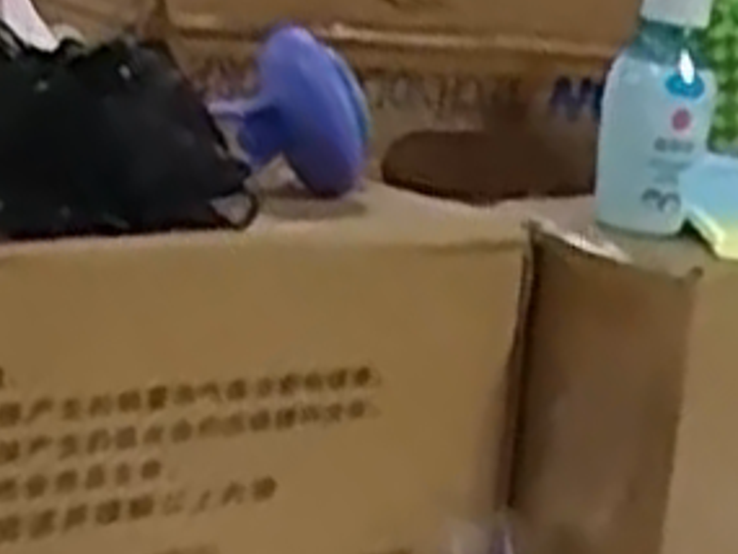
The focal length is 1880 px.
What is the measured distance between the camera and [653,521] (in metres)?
0.65

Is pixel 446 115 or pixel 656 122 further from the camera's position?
pixel 446 115

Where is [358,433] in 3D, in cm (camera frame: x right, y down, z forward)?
(-0.3, 5.3, 63.4)

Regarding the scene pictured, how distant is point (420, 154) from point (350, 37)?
69mm

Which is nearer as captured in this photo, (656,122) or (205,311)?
(205,311)

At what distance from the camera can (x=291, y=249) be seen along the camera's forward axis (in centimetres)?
61.2

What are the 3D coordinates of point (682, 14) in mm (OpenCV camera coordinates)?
(115, -96, 689)

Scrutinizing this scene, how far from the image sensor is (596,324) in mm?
662

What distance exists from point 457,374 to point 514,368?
0.03 m

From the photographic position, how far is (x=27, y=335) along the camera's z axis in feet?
1.77

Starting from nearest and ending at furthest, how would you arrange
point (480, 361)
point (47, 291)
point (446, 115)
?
point (47, 291)
point (480, 361)
point (446, 115)

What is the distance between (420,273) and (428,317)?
0.051 ft

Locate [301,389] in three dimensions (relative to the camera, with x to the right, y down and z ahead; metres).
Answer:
(-0.022, 0.037, 0.616)

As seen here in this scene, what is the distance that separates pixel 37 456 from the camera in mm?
553

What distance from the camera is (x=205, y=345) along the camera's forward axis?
58.7 centimetres

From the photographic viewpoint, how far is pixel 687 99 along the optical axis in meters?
0.67

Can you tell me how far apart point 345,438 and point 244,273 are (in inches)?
2.85

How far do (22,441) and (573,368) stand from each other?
216 millimetres

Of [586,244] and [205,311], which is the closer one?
[205,311]

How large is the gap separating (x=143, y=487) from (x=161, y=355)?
0.04 m

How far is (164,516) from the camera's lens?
590 mm

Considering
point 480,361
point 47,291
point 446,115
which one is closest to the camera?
point 47,291

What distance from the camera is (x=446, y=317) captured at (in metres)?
0.65
